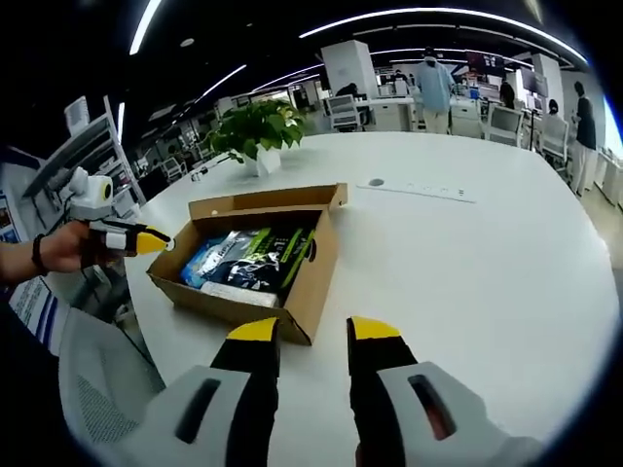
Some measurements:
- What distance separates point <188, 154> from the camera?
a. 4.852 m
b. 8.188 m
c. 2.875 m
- a. 4.852 m
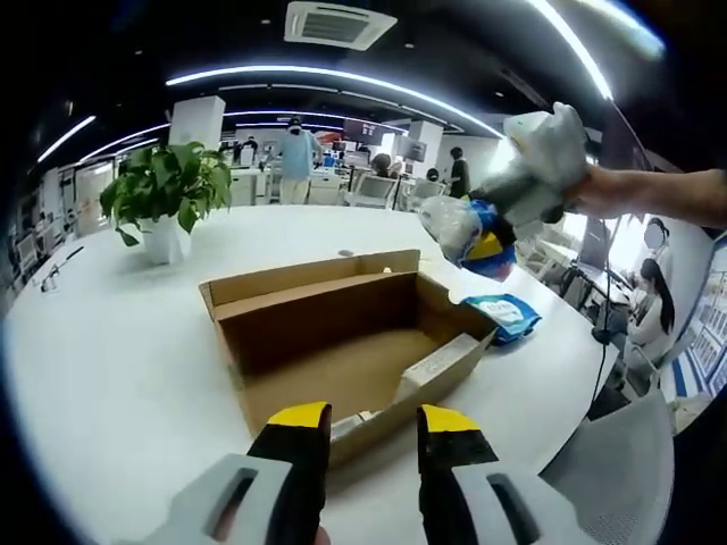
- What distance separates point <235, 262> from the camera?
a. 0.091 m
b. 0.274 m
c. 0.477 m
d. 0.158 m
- c. 0.477 m
